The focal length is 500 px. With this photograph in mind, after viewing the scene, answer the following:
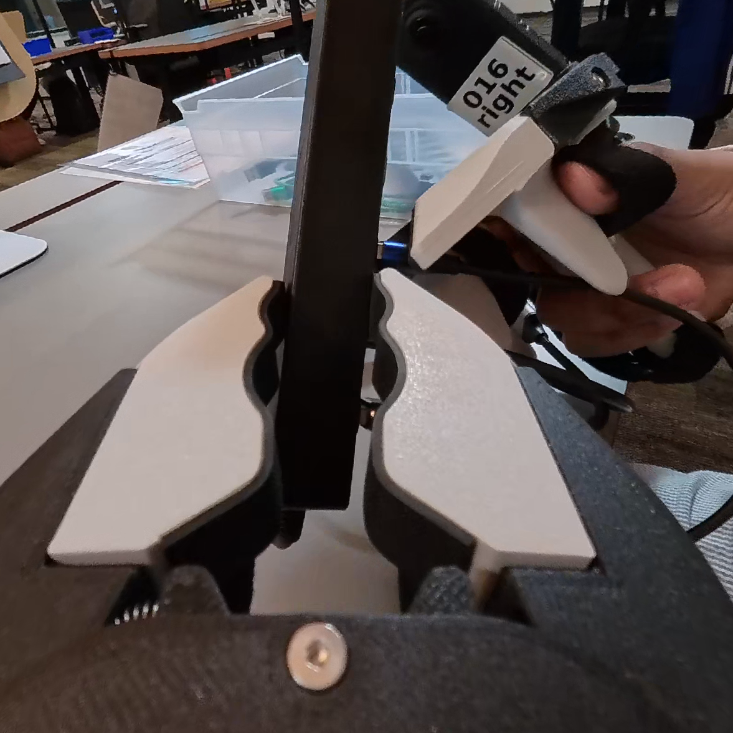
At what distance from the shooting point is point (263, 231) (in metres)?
0.427

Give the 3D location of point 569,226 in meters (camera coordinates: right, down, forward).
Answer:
(0.058, -0.042, 0.146)

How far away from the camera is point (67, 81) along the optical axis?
12.875ft

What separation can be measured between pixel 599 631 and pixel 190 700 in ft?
0.144

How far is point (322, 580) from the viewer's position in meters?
0.192

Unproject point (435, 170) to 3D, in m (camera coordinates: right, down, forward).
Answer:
(0.051, -0.153, 0.372)

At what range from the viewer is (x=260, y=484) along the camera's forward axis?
0.074 meters

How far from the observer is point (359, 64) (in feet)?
0.380

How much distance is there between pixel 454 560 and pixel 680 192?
6.83 inches

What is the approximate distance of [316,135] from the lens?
0.117 m

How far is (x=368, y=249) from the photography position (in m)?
0.124

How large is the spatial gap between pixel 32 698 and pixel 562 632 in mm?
54

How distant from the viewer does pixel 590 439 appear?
85 millimetres

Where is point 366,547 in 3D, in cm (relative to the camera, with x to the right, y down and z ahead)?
(-0.1, 6.6, 20.0)

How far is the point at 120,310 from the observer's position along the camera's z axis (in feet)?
1.146
